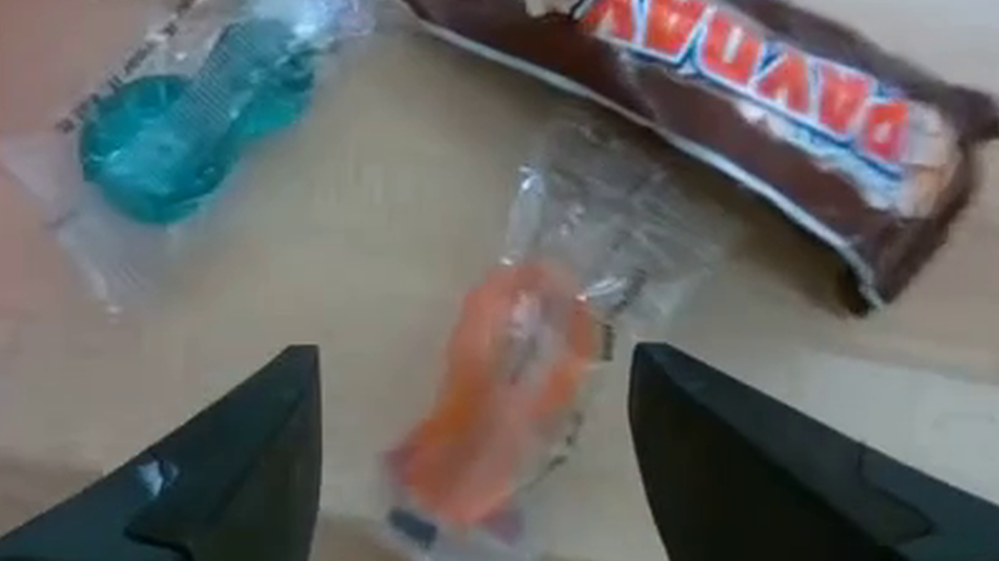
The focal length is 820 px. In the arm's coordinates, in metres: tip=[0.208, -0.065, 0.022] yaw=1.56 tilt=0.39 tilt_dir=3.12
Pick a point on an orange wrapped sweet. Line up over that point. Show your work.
Orange wrapped sweet: at (517, 368)
Where the gripper would land: (478, 362)
Error right in the picture ≈ 0.007 m
Error up in the picture ≈ -0.001 m
Picture right, in the arm's axes = (cos(yaw), sin(yaw)) = (cos(1.56), sin(1.56)) = (0.011, 1.000)
Picture up, in the arm's axes = (-sin(yaw), cos(yaw)) = (-1.000, 0.011)
Move = error right × picture right + error up × picture up = 0.007 × (0.011, 1.000) + (-0.001) × (-1.000, 0.011) = (0.001, 0.007) m
Target = tip + move = (0.208, -0.065) + (0.001, 0.007) = (0.209, -0.058) m
Distance to move = √(0.001² + 0.007²) = 0.007 m
Lined up before moving (within 0.02 m)? 0.007 < 0.02, so yes
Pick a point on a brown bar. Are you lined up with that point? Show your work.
Brown bar: at (703, 66)
Where the gripper would land: (478, 362)
Error right in the picture ≈ 0.032 m
Error up in the picture ≈ 0.047 m
Picture right, in the arm's axes = (cos(yaw), sin(yaw)) = (cos(1.56), sin(1.56)) = (0.011, 1.000)
Picture up, in the arm's axes = (-sin(yaw), cos(yaw)) = (-1.000, 0.011)
Move = error right × picture right + error up × picture up = 0.032 × (0.011, 1.000) + 0.047 × (-1.000, 0.011) = (-0.047, 0.033) m
Target = tip + move = (0.208, -0.065) + (-0.047, 0.033) = (0.161, -0.032) m
Distance to move = √((-0.047)² + 0.033²) = 0.057 m
Lined up (within 0.02 m)? 0.057 ≥ 0.02, so no
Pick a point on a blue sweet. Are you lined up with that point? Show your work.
Blue sweet: at (197, 119)
Where the gripper would land: (478, 362)
Error right in the picture ≈ -0.048 m
Error up in the picture ≈ 0.041 m
Picture right, in the arm's axes = (cos(yaw), sin(yaw)) = (cos(1.56), sin(1.56)) = (0.011, 1.000)
Picture up, in the arm's axes = (-sin(yaw), cos(yaw)) = (-1.000, 0.011)
Move = error right × picture right + error up × picture up = -0.048 × (0.011, 1.000) + 0.041 × (-1.000, 0.011) = (-0.042, -0.048) m
Target = tip + move = (0.208, -0.065) + (-0.042, -0.048) = (0.166, -0.113) m
Distance to move = √((-0.042)² + (-0.048)²) = 0.064 m
Lined up (within 0.02 m)? 0.064 ≥ 0.02, so no
